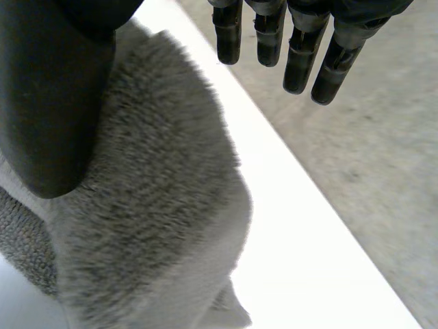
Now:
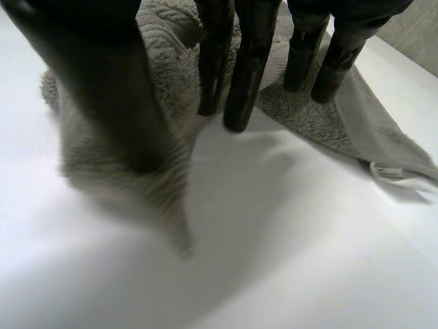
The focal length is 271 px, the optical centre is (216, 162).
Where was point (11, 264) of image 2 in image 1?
out of view
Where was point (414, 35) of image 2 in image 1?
[286, 117]
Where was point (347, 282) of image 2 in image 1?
out of view
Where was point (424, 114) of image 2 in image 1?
[265, 207]
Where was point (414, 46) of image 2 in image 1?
[284, 127]
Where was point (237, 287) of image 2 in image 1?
out of view
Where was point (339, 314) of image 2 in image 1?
out of view
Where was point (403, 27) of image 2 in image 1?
[279, 107]
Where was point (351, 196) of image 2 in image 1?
out of view
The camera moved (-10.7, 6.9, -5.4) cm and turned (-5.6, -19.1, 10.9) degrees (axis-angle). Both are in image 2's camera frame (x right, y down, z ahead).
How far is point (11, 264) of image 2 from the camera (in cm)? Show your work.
Same point in image 1: out of view, so can't triangulate
Estimated depth ≈ 10.9 cm
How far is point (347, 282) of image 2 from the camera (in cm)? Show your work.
Same point in image 1: out of view, so can't triangulate
Estimated depth ≈ 14.5 cm
